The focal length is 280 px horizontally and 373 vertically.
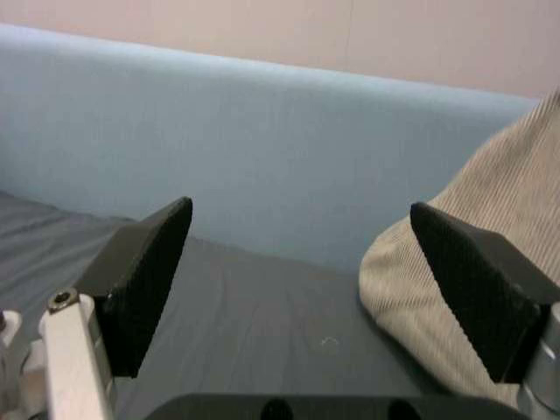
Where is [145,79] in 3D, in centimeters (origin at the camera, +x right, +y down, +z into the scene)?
(-22.9, -17.1, 48.7)

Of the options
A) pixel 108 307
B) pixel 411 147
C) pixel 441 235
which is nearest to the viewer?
pixel 108 307

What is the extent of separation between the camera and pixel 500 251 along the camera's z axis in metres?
0.090

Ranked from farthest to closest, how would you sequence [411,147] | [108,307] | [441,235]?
[411,147] > [441,235] > [108,307]

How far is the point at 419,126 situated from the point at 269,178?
25.3 cm

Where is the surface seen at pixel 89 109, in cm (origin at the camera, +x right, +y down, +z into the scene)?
(-35.2, -14.3, 52.5)

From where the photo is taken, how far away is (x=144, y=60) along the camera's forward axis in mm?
480

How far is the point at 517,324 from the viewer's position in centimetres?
7.6

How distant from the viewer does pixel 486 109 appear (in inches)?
16.49

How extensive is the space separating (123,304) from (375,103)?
436mm

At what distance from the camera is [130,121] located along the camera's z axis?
51.8cm

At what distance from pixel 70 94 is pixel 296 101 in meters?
0.415

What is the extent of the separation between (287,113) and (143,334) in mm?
412

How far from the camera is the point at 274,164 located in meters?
0.506

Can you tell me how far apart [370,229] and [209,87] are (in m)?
0.338

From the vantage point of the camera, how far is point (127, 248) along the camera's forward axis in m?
0.093

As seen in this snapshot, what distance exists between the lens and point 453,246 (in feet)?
0.332

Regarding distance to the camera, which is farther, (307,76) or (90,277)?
(307,76)

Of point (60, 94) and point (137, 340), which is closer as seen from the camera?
point (137, 340)

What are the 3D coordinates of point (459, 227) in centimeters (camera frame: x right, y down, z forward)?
(6.5, 0.4, 10.1)

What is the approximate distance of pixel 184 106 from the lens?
0.490 metres

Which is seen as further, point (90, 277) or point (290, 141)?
point (290, 141)
